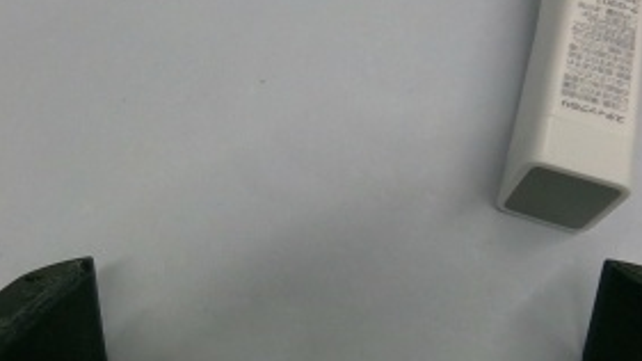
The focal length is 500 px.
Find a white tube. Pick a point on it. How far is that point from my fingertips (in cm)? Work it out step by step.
Where the fingertips would meet: pixel (341, 275), depth ≈ 11.4 cm
White tube: pixel (579, 94), depth ≈ 10.2 cm
Forward = object depth − fingertip depth = 10.2 − 11.4 = -1.2 cm
Right of the fingertips ≈ 4.8 cm
Down from the fingertips ≈ -3.8 cm
Total distance = √(forward² + right² + down²) = √((-1.2)² + 4.8² + (-3.8)²) = 6.2 cm
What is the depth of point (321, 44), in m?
0.14
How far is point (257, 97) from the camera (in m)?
0.13
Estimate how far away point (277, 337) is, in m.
0.10
